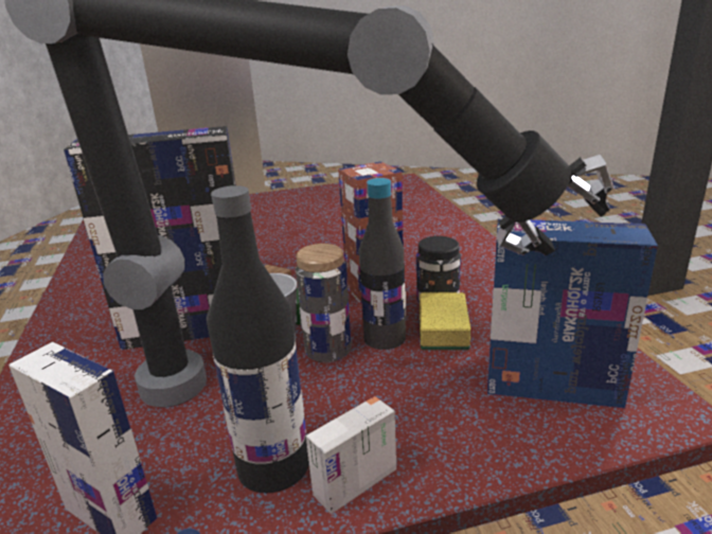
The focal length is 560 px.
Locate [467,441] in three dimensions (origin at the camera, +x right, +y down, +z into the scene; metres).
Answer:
(0.122, 0.189, 0.605)

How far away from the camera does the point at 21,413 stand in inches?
27.18

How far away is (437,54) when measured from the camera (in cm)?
44.4

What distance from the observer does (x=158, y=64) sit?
209.2 centimetres

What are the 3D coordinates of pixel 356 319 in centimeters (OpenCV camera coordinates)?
(0.2, 7.9, 84.6)

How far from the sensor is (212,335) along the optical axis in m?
0.492

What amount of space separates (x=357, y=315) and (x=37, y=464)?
44.8cm

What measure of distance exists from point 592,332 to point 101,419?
49.1cm

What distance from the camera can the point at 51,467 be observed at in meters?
0.526

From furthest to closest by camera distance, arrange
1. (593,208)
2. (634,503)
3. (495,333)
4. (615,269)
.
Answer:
1. (634,503)
2. (495,333)
3. (615,269)
4. (593,208)

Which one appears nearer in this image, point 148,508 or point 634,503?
point 148,508

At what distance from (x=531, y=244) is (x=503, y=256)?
0.179ft

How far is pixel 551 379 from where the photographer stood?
642mm

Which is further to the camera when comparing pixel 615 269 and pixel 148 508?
pixel 615 269

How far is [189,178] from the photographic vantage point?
0.720 m

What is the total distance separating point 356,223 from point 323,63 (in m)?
0.385

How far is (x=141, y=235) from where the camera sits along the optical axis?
0.608 m

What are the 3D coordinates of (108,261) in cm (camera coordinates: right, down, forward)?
(-32.8, -0.8, 74.6)

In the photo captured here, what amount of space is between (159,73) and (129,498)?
1930 millimetres

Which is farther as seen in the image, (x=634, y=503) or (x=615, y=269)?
(x=634, y=503)

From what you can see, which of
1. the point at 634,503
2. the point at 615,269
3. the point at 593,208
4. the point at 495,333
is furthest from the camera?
the point at 634,503

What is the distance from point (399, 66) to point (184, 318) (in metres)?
0.520

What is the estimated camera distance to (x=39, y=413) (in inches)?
19.06
